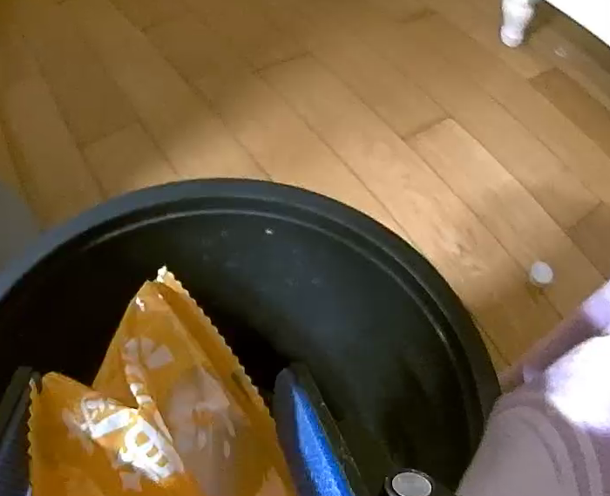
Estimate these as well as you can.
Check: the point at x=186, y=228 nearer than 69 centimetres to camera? yes
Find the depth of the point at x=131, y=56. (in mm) 1081 millimetres
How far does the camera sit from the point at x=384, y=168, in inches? 35.4 inches
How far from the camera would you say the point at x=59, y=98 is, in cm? 100.6 centimetres
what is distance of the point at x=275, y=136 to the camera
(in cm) 93.7 centimetres
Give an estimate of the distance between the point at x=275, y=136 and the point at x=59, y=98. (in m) 0.469 metres
